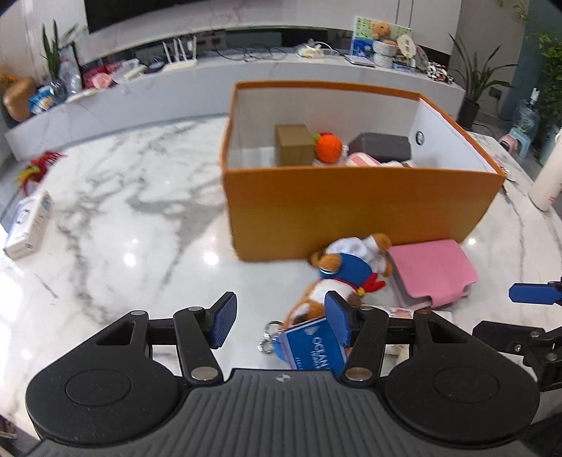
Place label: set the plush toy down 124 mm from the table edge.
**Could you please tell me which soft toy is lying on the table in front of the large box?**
A plush bear in blue

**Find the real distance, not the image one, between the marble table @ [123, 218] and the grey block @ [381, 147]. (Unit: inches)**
14.2 inches

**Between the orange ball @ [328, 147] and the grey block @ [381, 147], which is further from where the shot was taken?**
The orange ball

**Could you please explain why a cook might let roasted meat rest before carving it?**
Resting helps the meat keep its juices, so less liquid runs out when it is carved.

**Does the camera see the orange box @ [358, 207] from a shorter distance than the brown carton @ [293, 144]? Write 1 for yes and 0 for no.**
1

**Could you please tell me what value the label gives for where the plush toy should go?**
The label gives a value of 124 mm.

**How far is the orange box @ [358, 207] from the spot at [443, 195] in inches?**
3.6 inches

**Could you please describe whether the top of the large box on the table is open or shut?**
The top of the large box is open.

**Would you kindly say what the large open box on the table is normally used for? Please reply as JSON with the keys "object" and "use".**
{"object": "box", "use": "holding and storing items"}

